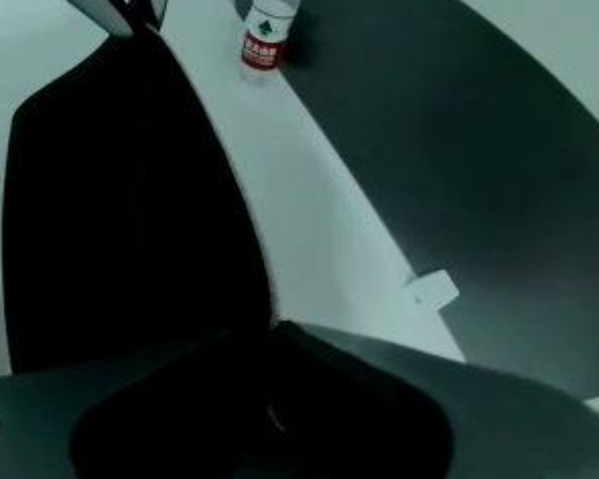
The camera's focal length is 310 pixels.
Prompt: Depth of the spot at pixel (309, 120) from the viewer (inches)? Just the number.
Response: 17.4

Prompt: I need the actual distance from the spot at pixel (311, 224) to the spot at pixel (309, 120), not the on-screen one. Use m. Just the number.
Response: 0.182

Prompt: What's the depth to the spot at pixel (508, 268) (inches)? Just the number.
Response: 10.1

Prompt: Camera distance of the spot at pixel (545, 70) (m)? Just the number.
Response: 0.174

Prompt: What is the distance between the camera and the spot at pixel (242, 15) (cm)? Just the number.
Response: 50.8

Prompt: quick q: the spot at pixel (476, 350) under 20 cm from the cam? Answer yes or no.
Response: No

